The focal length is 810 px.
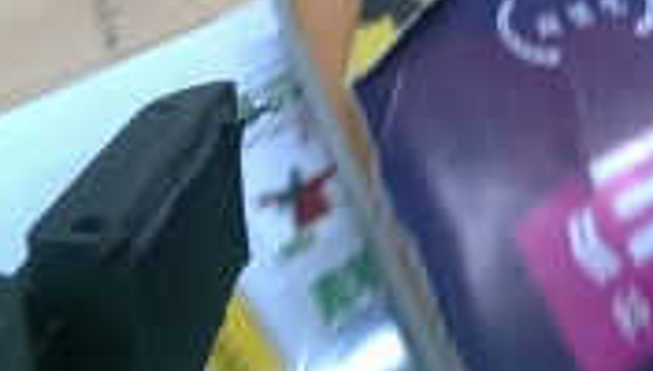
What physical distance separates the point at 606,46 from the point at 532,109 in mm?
19

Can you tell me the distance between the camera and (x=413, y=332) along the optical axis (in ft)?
0.381

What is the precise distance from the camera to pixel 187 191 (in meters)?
0.080

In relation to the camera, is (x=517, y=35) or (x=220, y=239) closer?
(x=220, y=239)

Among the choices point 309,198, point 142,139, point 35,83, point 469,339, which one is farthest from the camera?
point 35,83

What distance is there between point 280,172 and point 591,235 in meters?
0.050

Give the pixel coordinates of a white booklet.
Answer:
[87,142]

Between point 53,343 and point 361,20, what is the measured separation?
79 mm

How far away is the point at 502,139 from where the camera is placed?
0.401ft

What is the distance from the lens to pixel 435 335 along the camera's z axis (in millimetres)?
112

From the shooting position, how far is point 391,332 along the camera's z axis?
0.393ft

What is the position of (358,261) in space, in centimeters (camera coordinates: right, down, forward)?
(0.5, 1.1, 12.5)

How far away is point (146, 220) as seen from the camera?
0.074 m

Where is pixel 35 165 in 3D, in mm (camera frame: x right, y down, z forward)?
(-47, -4, 139)

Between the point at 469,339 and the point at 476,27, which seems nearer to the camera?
the point at 469,339

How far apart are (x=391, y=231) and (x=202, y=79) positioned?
4.6 centimetres

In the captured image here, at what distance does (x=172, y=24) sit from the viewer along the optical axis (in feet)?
0.575

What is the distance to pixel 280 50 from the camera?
144 mm
